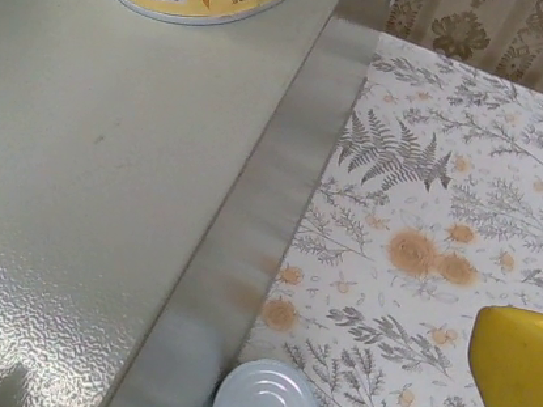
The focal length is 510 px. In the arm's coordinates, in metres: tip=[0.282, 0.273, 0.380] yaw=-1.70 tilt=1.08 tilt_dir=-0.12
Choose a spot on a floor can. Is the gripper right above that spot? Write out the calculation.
Floor can: at (267, 403)
Spot straight below the gripper: (219, 357)
Offset right in the picture ≈ 0.032 m
Offset up in the picture ≈ 0.038 m, ignoring height (the point only appears below the landing spot because of the viewpoint)
Picture right, in the arm's axes = (cos(yaw), sin(yaw)) = (cos(-1.70), sin(-1.70)) = (-0.129, -0.992)
Picture up, in the arm's axes = (-sin(yaw), cos(yaw)) = (0.992, -0.129)
Move = offset right × picture right + offset up × picture up = 0.032 × (-0.129, -0.992) + 0.038 × (0.992, -0.129) = (0.034, -0.037) m
New position = tip + move = (0.282, 0.273) + (0.034, -0.037) = (0.316, 0.236) m
Length of the move = √(0.034² + (-0.037)²) = 0.050 m
Lined up (within 0.02 m)? 0.050 ≥ 0.02, so no
